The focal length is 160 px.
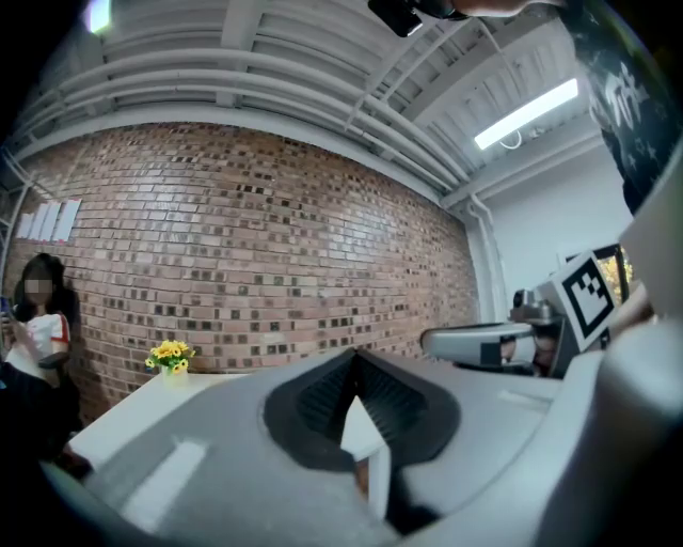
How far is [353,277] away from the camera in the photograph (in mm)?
978

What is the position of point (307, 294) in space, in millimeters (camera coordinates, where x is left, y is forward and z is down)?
(192, 821, 119)

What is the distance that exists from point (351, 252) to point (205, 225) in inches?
32.45

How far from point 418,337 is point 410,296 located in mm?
335

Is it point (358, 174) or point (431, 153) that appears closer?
point (358, 174)

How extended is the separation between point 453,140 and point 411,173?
675 mm

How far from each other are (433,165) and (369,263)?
4.271ft

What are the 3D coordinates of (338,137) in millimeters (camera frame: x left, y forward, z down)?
(53, 1190, -1197)

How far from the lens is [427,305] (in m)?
1.286

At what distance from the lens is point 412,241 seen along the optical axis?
4.431 feet

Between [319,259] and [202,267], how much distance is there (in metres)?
0.593

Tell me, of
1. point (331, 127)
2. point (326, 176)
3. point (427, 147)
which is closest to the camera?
point (326, 176)

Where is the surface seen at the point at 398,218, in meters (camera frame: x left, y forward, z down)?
(-0.467, 1.322, -0.461)

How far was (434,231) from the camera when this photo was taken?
1614 millimetres

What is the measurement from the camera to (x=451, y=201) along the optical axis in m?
1.741

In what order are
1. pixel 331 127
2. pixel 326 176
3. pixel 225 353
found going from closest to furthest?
pixel 225 353
pixel 326 176
pixel 331 127

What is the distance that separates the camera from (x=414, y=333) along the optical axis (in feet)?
3.736

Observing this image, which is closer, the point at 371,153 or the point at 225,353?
the point at 225,353

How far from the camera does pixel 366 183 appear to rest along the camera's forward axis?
1.218m

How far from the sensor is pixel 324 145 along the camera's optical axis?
108.6 centimetres

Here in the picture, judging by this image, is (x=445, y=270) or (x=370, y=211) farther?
(x=445, y=270)

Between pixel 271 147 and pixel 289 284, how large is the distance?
925 millimetres

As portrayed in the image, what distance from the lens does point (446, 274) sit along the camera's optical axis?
1.560 meters
